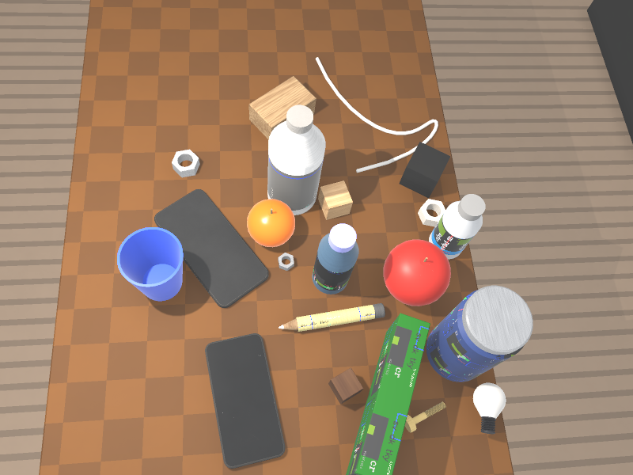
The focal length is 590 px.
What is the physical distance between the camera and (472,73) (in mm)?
2025

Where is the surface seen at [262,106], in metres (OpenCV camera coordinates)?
(-0.076, -0.183, 0.822)

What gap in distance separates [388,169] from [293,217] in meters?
0.178

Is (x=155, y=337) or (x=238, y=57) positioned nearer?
(x=155, y=337)

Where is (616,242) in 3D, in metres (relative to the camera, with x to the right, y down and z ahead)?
(0.921, 0.016, 1.800)

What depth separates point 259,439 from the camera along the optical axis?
67.1 centimetres

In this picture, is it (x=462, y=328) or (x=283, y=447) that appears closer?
(x=462, y=328)

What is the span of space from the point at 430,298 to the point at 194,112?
0.432m

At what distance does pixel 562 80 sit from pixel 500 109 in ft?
0.920

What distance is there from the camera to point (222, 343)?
71.2 cm

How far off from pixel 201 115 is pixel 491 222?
1.178 metres

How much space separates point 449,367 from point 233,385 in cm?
25.5

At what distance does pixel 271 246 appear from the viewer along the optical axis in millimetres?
755

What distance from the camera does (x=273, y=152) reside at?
689 mm

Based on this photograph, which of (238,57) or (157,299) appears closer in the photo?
(157,299)

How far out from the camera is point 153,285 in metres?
0.655

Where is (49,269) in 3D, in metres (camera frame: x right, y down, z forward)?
(-0.733, 0.088, 1.609)

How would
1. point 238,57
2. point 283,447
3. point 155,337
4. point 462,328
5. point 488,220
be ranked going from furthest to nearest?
1. point 488,220
2. point 238,57
3. point 155,337
4. point 283,447
5. point 462,328

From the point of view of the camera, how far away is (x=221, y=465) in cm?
66.4

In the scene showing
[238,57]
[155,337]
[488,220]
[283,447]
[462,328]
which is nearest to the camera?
[462,328]

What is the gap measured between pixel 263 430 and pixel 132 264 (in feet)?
0.819

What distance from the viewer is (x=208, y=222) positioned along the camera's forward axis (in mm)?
777

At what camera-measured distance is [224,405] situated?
68.3 centimetres
